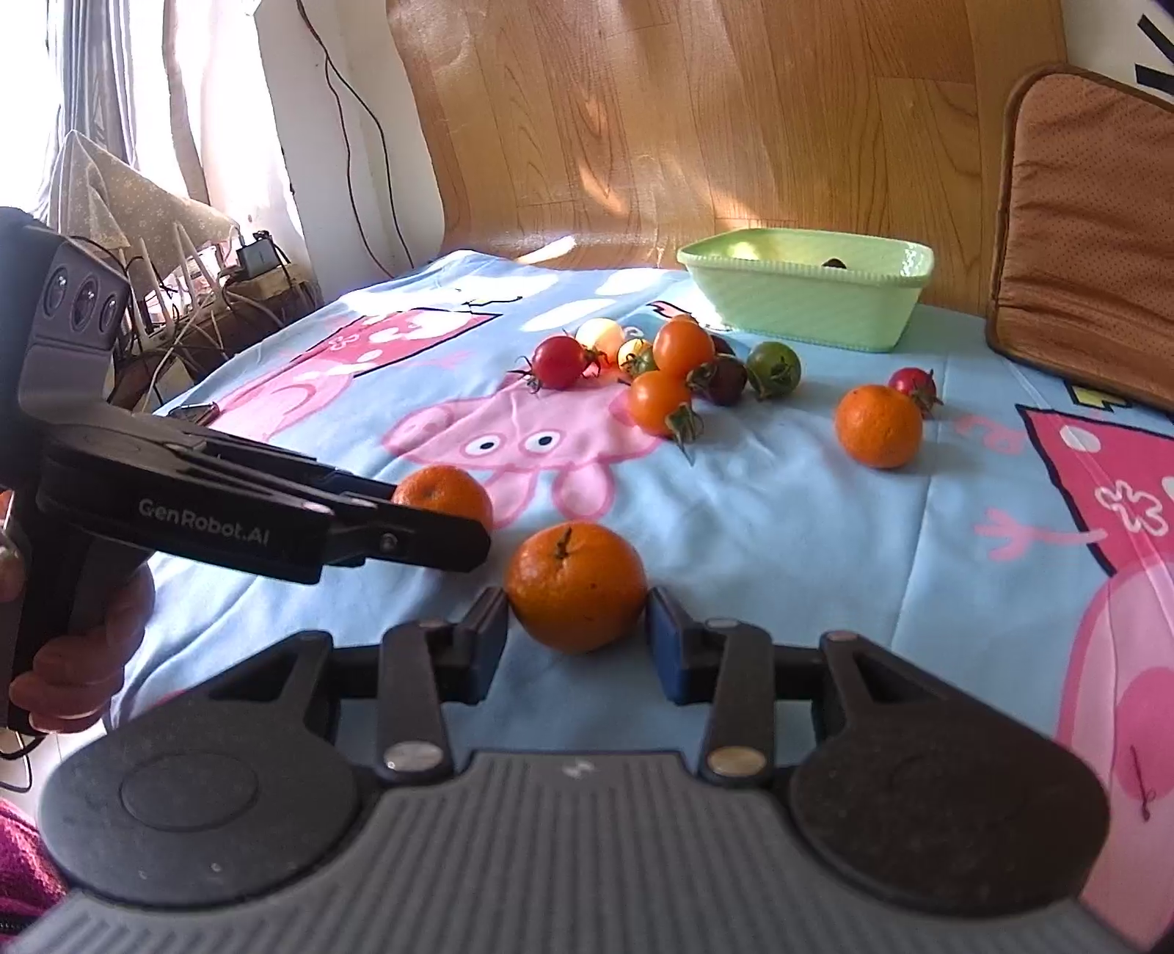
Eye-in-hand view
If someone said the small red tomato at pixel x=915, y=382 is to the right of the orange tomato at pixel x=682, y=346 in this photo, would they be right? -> yes
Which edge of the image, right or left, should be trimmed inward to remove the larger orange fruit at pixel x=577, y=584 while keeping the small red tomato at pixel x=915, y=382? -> left
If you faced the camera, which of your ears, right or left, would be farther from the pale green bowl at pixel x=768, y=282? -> right
